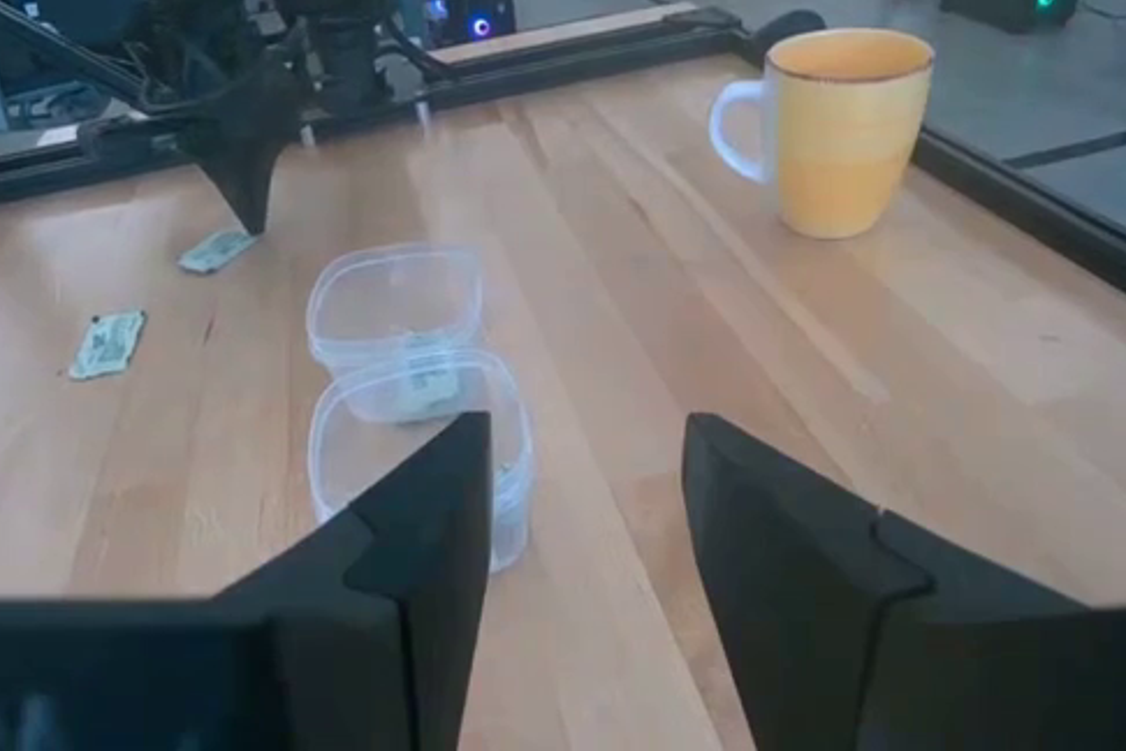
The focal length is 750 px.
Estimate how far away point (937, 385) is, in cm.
35.3
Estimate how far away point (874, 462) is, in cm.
32.1
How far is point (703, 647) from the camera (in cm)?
26.4
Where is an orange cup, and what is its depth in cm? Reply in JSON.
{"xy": [839, 91], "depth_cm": 39.7}
